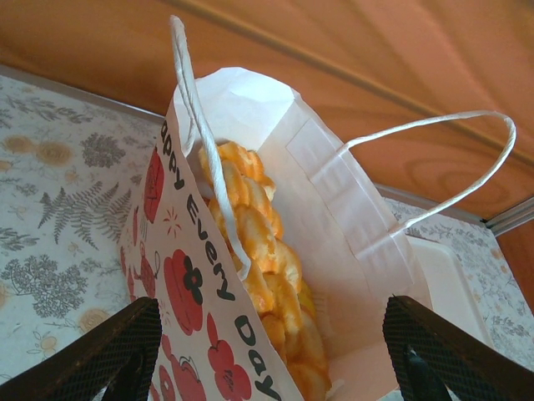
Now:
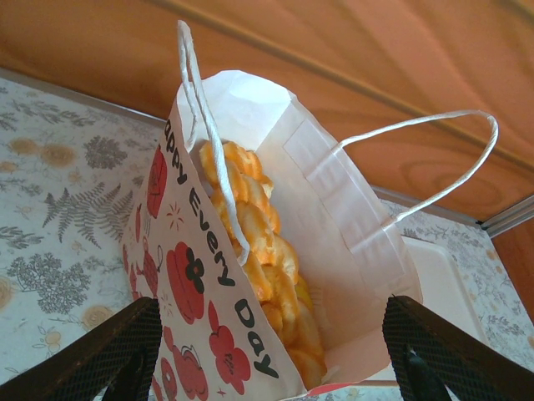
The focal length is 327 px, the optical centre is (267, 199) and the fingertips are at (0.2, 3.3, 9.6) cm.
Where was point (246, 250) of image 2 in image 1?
[247, 266]
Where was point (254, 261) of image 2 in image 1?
[256, 270]
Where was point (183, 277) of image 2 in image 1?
[181, 286]
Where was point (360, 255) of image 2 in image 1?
[366, 261]
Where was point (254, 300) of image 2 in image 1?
[255, 316]
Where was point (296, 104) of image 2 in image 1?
[300, 103]
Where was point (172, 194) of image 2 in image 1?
[170, 199]
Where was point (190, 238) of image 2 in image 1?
[188, 246]
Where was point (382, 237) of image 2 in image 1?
[389, 244]
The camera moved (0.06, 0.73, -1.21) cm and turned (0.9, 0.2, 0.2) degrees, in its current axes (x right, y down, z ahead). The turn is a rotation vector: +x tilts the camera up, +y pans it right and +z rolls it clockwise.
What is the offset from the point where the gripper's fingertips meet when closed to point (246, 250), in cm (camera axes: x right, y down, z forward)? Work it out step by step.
In image 1: (247, 266)
Lens distortion: small
Without the rotation = (247, 266) rotated by (-0.9, -0.2, -0.2) degrees = (246, 271)
Shift in y = 271 - 250 = 21 px
Pixels from centre = 271 - 199 = 72 px
Depth = (focal length · move down - pixels from centre · move ahead) / shift = (327 · 0.73 - 72 · (-1.21)) / 21 = (238.71 - (-87.12)) / 21 = 325.83 / 21 = 15.5 cm
Right of the camera = (x - centre x) · depth / focal length = (246 - 267) · 15.5 / 327 = -1.0 cm
Down from the camera = (y - centre y) · depth / focal length = (250 - 199) · 15.5 / 327 = 2.4 cm
Offset = (right, down, depth) - fingertips = (-1.0, 2.4, 15.5) - (0.2, 3.3, 9.6) = (-1.2, -0.9, 5.9) cm
Between the fingers? no
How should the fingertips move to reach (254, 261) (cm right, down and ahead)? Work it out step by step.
In image 1: (256, 270)
Lens distortion: small
Without the rotation = (256, 270) rotated by (-0.9, -0.2, -0.2) degrees = (255, 275)
Shift in y = 275 - 261 = 14 px
Pixels from centre = 275 - 199 = 76 px
Depth = (focal length · move down - pixels from centre · move ahead) / shift = (327 · 0.73 - 76 · (-1.21)) / 14 = (238.71 - (-91.96)) / 14 = 330.67 / 14 = 23.6 cm
Right of the camera = (x - centre x) · depth / focal length = (254 - 267) · 23.6 / 327 = -0.9 cm
Down from the camera = (y - centre y) · depth / focal length = (261 - 199) · 23.6 / 327 = 4.5 cm
Offset = (right, down, depth) - fingertips = (-0.9, 4.5, 23.6) - (0.2, 3.3, 9.6) = (-1.1, 1.2, 14.0) cm
Between the fingers? no
